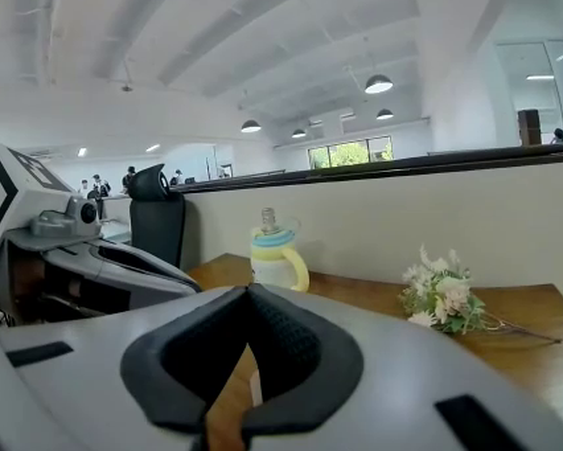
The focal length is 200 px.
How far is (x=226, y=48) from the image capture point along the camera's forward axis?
2656 millimetres

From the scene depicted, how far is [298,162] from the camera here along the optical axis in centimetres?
529.7

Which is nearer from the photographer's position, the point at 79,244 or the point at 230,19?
the point at 79,244

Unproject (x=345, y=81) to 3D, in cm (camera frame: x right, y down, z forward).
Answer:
(174.0, -349.6, 413.1)

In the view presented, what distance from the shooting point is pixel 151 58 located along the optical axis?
230.6 centimetres

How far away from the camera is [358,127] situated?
5093 mm

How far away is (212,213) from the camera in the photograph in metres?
0.785

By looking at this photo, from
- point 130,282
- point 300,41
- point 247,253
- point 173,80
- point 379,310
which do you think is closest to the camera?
point 130,282

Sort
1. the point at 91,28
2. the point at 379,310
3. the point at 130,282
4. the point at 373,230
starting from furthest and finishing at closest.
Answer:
the point at 91,28 > the point at 373,230 > the point at 379,310 > the point at 130,282

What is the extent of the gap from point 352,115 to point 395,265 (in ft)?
19.129

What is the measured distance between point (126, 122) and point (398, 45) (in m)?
6.025

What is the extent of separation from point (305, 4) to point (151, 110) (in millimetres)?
3812

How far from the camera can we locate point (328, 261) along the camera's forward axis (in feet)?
1.851

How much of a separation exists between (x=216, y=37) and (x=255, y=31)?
2.339 feet

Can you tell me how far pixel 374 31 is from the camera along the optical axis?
2.471 m

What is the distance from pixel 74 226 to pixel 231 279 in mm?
507

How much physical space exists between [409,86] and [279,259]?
20.091 feet

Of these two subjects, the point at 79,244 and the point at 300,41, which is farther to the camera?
the point at 300,41

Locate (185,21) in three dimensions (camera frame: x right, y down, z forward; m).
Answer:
(-1.365, -3.025, 1.796)

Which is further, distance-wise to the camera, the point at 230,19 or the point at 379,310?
the point at 230,19

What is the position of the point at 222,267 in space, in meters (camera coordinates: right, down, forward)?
(-0.198, 0.150, 0.672)

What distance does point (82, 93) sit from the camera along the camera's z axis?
219.5cm

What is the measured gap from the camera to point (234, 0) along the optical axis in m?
1.665
